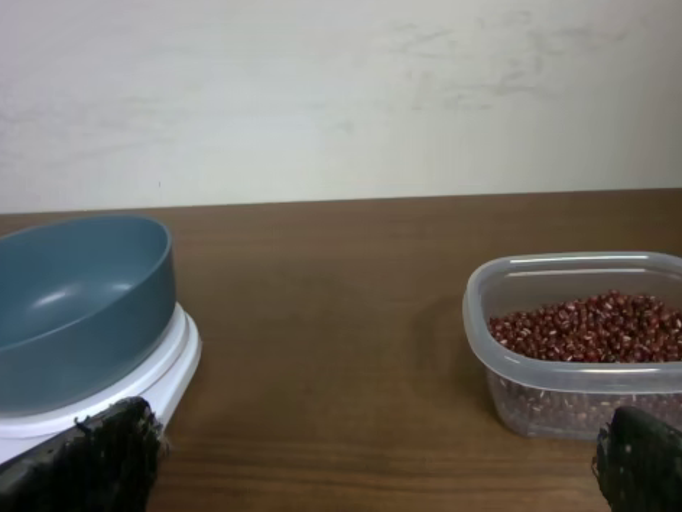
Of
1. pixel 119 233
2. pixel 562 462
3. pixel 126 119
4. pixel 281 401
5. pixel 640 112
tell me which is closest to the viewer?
pixel 562 462

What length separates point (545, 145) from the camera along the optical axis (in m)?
0.557

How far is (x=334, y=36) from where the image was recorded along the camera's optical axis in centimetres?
53.2

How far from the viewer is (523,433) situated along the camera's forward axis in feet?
0.908

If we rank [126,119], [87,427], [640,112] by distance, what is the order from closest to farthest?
1. [87,427]
2. [640,112]
3. [126,119]

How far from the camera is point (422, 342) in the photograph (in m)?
0.369

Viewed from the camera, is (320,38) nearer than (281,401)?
No

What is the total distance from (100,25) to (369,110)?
0.325 m

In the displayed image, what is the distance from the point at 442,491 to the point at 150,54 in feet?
1.841

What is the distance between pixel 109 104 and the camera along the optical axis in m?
0.612

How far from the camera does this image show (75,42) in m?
0.580

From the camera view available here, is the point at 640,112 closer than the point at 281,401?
No

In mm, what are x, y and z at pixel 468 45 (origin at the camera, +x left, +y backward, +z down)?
(-145, -514, -237)

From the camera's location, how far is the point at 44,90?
2.017 ft

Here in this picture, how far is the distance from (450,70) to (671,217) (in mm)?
303

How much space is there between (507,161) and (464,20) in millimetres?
174

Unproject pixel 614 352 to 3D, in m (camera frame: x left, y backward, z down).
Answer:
(-0.167, -0.271, 0.059)

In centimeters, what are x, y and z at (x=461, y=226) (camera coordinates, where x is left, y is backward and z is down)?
(-14.1, -53.3, -3.4)

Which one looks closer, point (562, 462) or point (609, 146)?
point (562, 462)

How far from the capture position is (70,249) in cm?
39.0

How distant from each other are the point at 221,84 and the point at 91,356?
1.312ft

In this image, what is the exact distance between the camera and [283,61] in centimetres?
55.5

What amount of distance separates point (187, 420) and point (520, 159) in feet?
1.544
